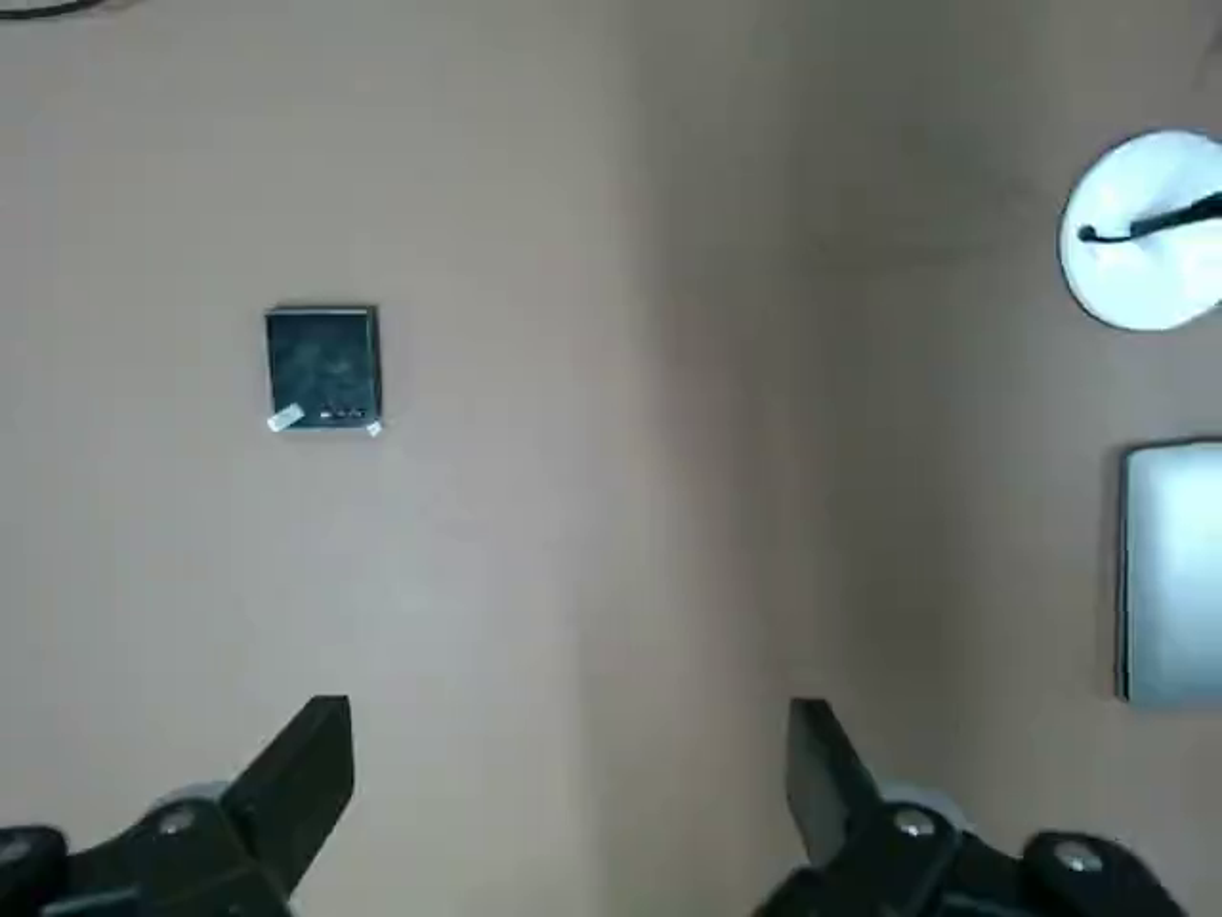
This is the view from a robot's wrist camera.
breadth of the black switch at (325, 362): 7.7 centimeters.
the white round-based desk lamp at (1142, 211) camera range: 53.9 centimeters.
